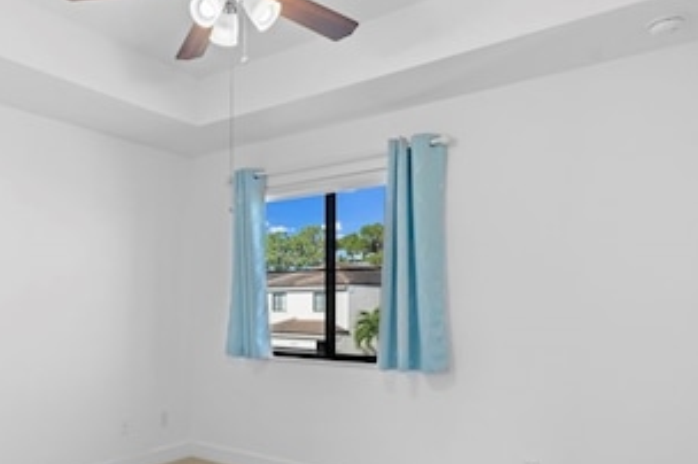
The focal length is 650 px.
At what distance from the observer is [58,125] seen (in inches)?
148

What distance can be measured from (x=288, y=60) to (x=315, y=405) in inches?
82.2

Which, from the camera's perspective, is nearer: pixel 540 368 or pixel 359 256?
pixel 540 368

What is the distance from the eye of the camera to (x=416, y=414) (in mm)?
3789

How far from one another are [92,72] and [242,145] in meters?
1.42

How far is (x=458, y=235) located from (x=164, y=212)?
6.71ft

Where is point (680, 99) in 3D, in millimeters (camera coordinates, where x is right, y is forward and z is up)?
(1381, 3350, 546)

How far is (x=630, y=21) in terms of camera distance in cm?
305

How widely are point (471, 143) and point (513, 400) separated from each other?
1.37 m

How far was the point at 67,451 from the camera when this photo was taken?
142 inches

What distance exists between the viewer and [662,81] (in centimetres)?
339

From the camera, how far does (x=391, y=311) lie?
3.78m

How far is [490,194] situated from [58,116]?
97.3 inches

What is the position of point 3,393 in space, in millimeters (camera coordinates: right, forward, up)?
(-1929, 3258, -901)

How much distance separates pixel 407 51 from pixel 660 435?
6.89 ft

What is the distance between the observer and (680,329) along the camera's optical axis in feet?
10.6

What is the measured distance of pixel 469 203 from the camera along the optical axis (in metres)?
3.78

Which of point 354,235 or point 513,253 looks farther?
point 354,235

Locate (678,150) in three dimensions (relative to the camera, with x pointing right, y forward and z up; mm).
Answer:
(1378, 3332, 327)

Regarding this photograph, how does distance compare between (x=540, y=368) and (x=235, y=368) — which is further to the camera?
(x=235, y=368)

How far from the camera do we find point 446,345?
369cm
